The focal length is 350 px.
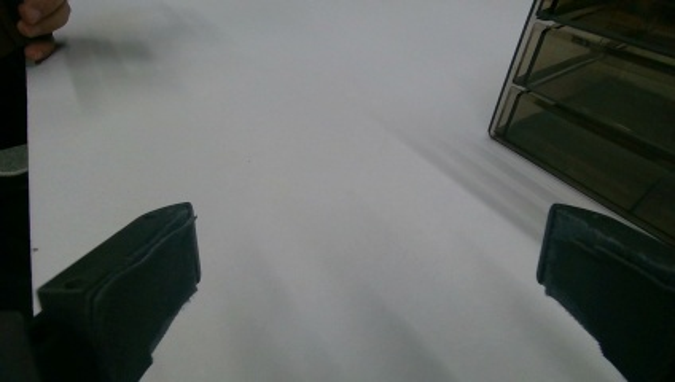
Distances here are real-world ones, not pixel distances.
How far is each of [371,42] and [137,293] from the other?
0.31 m

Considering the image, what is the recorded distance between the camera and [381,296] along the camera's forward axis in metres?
0.14

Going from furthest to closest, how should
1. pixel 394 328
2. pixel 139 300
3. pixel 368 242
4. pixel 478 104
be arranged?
pixel 478 104
pixel 368 242
pixel 394 328
pixel 139 300

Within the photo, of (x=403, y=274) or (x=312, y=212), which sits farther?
(x=312, y=212)

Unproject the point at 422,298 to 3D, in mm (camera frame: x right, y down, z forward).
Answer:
(34, 43, 136)

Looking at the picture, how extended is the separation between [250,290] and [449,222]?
9.5cm

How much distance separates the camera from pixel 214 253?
0.15m

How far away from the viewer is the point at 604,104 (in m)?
0.15

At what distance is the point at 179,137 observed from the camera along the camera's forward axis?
21.6 cm

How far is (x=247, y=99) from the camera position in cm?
24.8

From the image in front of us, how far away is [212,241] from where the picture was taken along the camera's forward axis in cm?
15.8

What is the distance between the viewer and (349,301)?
136 mm

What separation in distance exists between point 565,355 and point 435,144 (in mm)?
124

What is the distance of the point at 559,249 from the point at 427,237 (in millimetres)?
78

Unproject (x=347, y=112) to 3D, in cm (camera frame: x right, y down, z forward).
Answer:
(0.7, -5.3, 23.4)

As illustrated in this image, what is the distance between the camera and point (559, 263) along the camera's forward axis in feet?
0.27

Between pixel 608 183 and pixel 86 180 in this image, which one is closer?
pixel 608 183

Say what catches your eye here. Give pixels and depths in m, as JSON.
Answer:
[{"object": "box", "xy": [605, 104], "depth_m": 0.154}]
